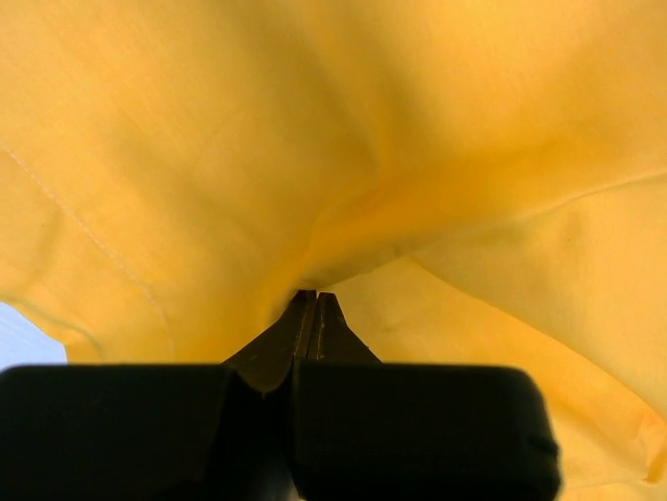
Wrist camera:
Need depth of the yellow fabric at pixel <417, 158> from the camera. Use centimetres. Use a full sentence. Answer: The yellow fabric at pixel <417, 158> is at a depth of 12.5 cm.
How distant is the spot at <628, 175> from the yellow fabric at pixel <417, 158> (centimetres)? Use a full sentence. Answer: The Euclidean distance from the yellow fabric at pixel <417, 158> to the spot at <628, 175> measures 6.4 cm.
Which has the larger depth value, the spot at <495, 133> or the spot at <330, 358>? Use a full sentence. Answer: Looking at the spot at <495, 133> and the spot at <330, 358>, the one further back is the spot at <495, 133>.
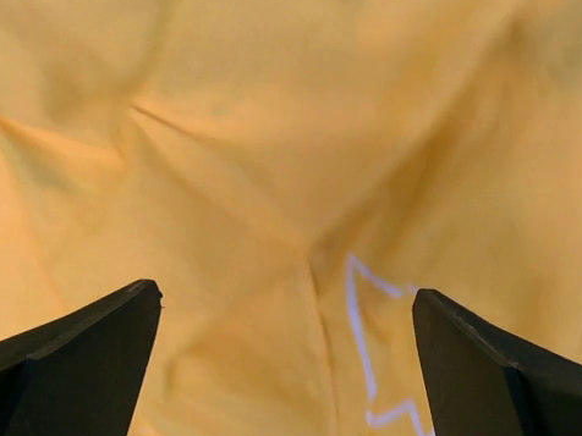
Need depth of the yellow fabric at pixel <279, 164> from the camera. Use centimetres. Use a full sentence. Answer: The yellow fabric at pixel <279, 164> is at a depth of 28.8 cm.
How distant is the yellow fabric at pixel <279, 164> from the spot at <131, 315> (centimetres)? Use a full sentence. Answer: The Euclidean distance from the spot at <131, 315> to the yellow fabric at pixel <279, 164> measures 17.2 cm.
